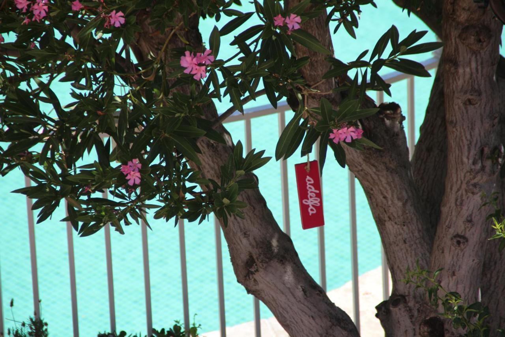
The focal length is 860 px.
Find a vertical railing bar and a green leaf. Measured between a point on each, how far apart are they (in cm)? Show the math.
Vertical railing bar: pixel (382, 250), depth ≈ 315.0 cm
Green leaf: pixel (287, 136), depth ≈ 177.1 cm
Gap across the image ≈ 54.5 cm
Depth gap = 315.0 − 177.1 = 137.9 cm
Distance = √(gap across the image² + depth gap²) = √(54.5² + 137.9²) = 148.3 cm
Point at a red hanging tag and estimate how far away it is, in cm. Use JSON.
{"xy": [309, 194], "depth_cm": 227.1}
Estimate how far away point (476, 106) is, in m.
2.09
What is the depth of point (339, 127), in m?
1.72
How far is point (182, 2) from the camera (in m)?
1.69
